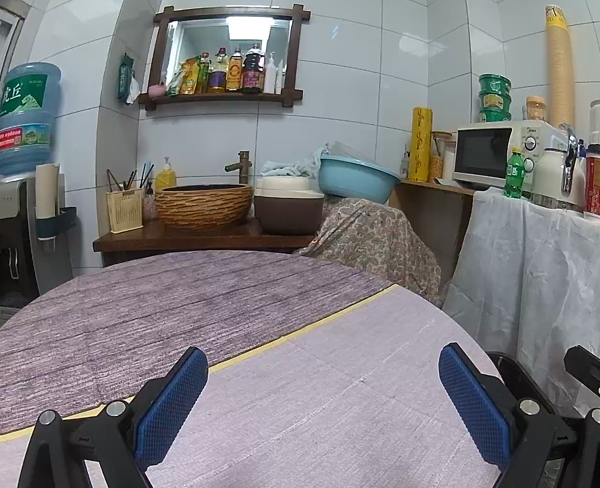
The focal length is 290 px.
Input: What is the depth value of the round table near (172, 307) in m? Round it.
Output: It's 0.43 m away.
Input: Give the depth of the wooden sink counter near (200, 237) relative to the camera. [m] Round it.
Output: Looks like 0.91 m.
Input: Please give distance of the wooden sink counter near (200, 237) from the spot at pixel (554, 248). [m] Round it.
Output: Approximately 1.03 m.
